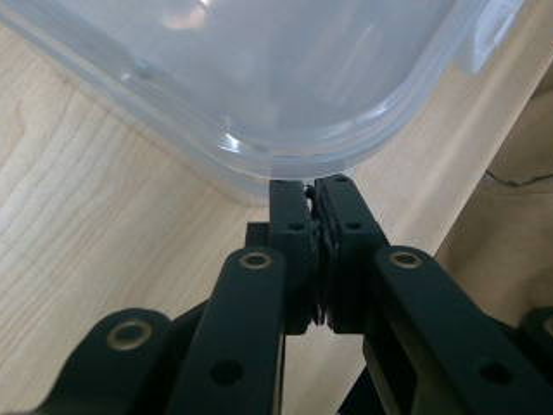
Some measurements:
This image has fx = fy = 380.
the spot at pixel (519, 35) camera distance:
0.264 m
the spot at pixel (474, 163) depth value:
0.252 m
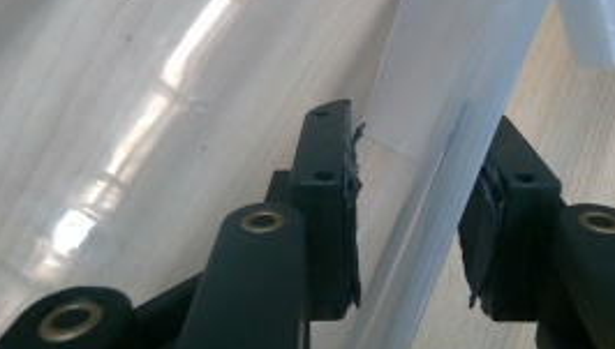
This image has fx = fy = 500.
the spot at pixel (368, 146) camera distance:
0.175 m
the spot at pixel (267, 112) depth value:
0.178 m
